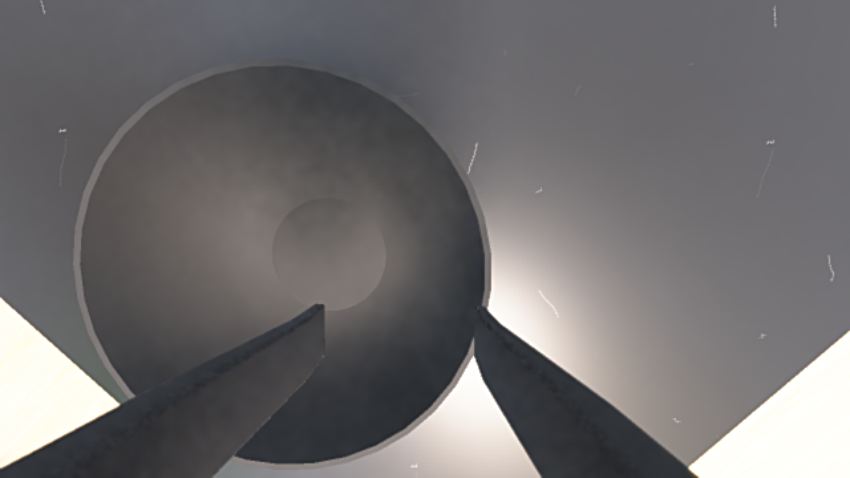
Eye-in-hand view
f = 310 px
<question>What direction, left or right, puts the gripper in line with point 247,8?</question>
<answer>The answer is left.</answer>
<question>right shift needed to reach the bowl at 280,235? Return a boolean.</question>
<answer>False</answer>
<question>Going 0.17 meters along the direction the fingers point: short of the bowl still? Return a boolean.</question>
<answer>False</answer>
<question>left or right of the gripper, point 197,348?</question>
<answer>Point 197,348? left.</answer>
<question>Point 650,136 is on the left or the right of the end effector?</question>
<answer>Right, as far as I can tell.</answer>
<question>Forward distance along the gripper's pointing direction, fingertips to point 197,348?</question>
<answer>Point 197,348 is 0.043 meters ahead.</answer>
